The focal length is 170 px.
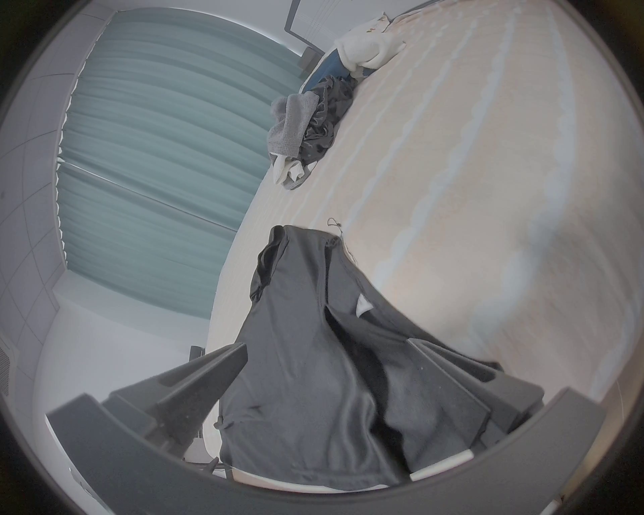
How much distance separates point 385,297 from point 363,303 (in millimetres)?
19

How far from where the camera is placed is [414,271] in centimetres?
11.1

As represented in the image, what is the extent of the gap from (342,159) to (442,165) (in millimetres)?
174

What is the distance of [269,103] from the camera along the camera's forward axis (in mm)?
1119

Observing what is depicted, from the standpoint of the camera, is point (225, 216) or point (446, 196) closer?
point (446, 196)

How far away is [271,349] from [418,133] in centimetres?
32.6

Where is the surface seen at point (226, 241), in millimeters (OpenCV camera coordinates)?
(-1010, -168, 1707)

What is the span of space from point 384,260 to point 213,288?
2.405 meters

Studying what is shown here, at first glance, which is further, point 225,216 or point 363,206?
point 225,216

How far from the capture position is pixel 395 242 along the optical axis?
13.2cm

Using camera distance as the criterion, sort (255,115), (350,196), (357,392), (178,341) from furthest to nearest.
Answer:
(178,341)
(255,115)
(350,196)
(357,392)

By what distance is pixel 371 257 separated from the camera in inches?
5.84

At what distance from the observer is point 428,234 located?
0.110 meters

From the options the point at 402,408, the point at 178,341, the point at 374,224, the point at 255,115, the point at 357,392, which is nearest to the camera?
the point at 402,408

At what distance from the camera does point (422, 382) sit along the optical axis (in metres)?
0.071

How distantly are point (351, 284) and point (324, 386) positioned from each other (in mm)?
92

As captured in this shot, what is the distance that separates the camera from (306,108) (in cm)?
28.2

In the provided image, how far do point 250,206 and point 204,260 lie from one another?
3.501ft

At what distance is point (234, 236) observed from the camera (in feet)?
5.580

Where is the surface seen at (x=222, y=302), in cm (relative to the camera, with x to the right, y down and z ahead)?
(-55.3, 25.1, 87.6)

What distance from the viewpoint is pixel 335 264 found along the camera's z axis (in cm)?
18.4

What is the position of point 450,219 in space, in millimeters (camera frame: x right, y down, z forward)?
(86, -25, 98)

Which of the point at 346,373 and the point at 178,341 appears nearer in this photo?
the point at 346,373
